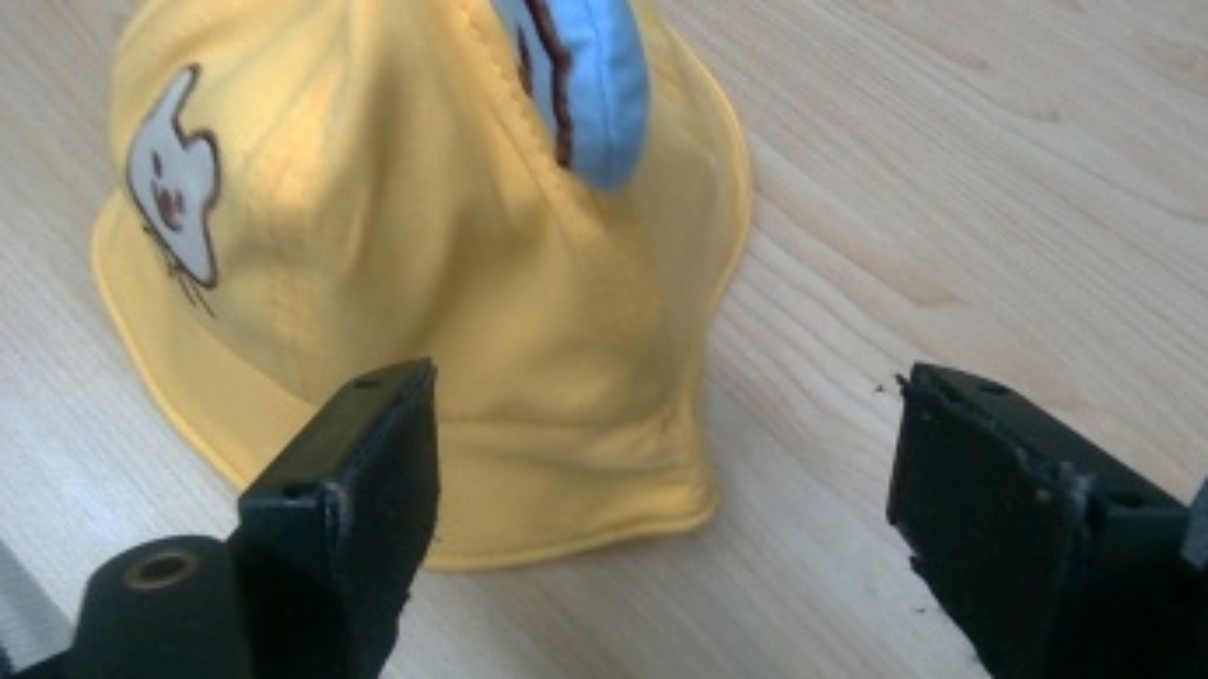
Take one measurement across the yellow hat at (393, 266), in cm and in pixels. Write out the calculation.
True size ≈ 19.5 cm
Edge pixels: (96, 266), (733, 266)
Apparent size = 733 − 96 = 637 px
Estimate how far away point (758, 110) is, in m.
0.279
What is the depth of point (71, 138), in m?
0.250
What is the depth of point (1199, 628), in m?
0.062
